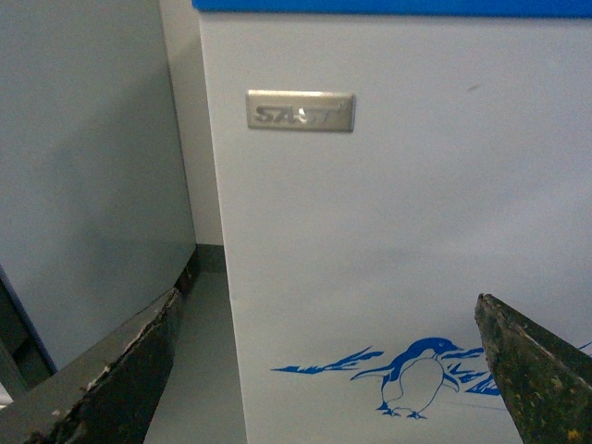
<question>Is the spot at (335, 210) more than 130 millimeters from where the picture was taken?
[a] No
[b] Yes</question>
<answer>b</answer>
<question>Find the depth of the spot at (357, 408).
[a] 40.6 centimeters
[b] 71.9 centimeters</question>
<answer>a</answer>
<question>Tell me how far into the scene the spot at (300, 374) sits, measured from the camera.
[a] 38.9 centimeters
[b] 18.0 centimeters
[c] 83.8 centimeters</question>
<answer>a</answer>
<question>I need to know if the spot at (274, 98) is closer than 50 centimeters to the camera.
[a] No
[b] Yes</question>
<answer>b</answer>
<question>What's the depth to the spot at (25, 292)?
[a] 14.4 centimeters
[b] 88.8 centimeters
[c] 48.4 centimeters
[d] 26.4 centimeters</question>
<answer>c</answer>
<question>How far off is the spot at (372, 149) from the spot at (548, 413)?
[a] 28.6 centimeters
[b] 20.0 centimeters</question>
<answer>b</answer>
